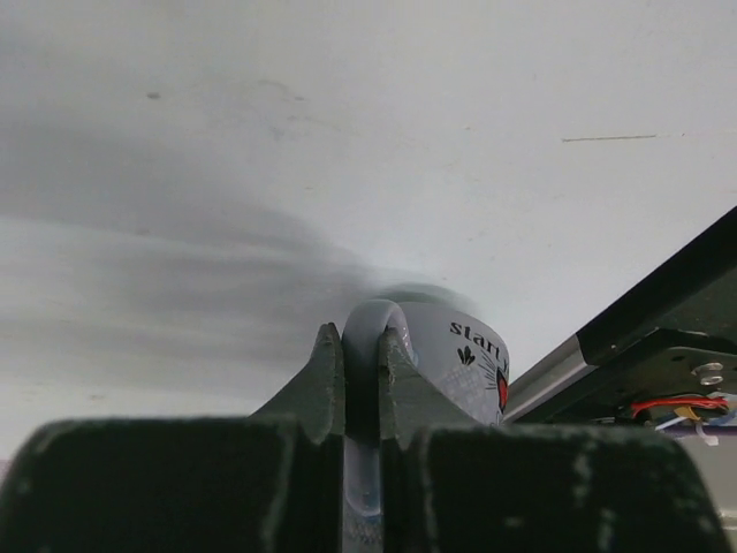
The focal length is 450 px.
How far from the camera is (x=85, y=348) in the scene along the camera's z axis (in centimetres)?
23.1

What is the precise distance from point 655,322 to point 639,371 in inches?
1.82

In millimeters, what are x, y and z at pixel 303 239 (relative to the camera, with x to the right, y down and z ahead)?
(-25, -15, 166)

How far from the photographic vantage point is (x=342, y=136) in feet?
0.43

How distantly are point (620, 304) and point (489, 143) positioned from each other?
131mm

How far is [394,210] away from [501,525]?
0.432ft

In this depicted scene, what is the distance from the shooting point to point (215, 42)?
4.29 inches

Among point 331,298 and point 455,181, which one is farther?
point 331,298

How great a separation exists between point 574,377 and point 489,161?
0.568ft

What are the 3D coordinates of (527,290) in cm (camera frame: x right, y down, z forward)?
(6.7, 0.5, 19.4)

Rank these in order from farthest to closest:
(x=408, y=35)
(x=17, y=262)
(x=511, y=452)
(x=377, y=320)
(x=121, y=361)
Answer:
(x=121, y=361), (x=17, y=262), (x=377, y=320), (x=408, y=35), (x=511, y=452)

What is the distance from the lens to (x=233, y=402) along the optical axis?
11.36 inches

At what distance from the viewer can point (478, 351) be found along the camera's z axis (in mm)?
178

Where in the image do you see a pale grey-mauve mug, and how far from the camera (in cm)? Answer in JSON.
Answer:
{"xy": [460, 356], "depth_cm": 17.2}

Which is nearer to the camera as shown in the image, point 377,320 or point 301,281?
point 377,320

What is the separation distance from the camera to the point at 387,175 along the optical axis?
14.3 centimetres

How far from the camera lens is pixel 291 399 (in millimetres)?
86

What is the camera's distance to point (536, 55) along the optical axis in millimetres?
112
